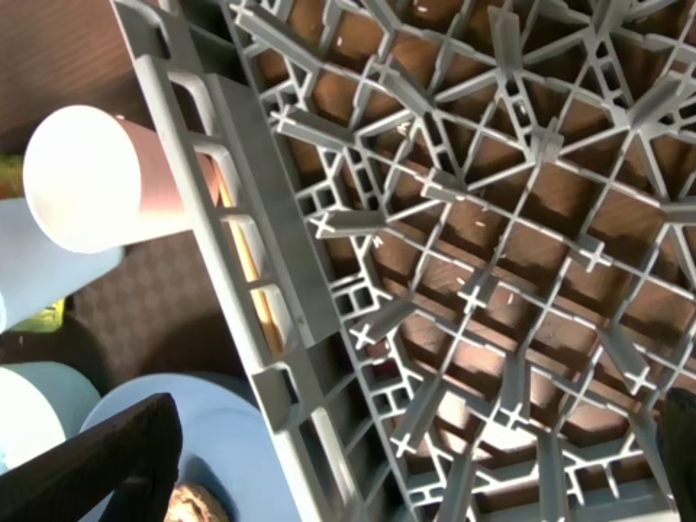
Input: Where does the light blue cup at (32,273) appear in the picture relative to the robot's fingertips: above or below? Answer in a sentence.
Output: In the picture, the light blue cup at (32,273) is above the robot's fingertips.
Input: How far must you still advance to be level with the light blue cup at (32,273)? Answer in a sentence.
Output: To be level with the light blue cup at (32,273), the gripper must still advance 6.4 inches.
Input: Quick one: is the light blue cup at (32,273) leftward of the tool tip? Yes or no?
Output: yes
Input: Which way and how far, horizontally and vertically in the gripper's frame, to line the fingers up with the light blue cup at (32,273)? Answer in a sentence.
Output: The sideways and vertical offset from the gripper's axis to the light blue cup at (32,273) is 8.6 inches to the left and 1.8 inches down.
